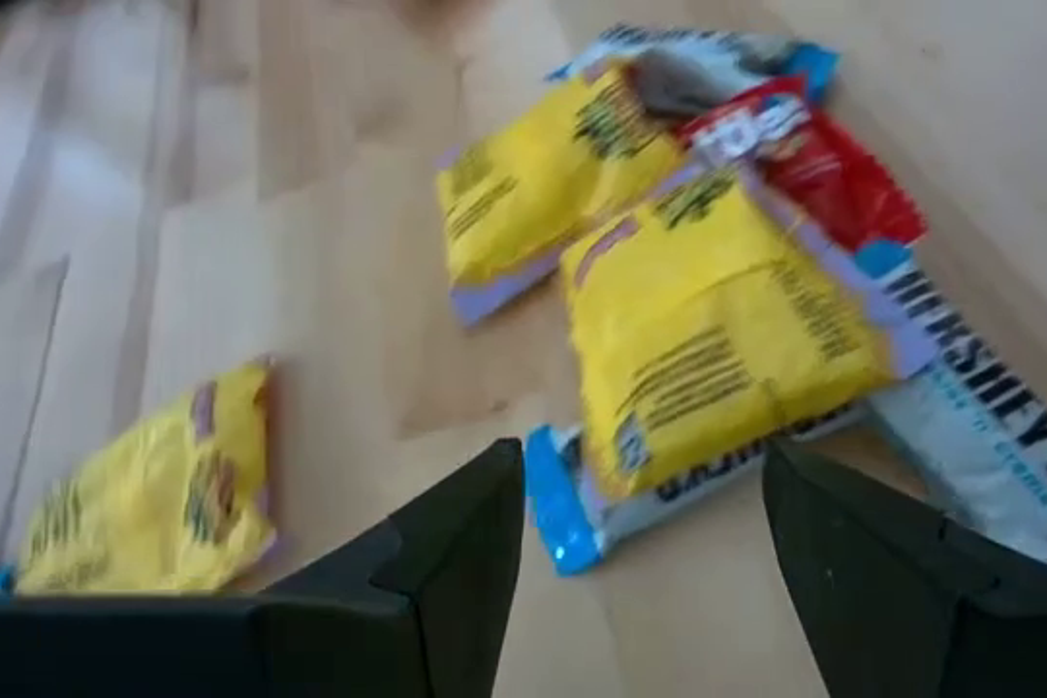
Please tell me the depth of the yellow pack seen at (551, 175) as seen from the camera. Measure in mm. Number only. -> 175
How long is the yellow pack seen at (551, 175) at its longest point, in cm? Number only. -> 6.6
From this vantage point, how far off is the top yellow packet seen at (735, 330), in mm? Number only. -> 128
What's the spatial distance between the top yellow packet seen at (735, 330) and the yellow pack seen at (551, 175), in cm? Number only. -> 7.6
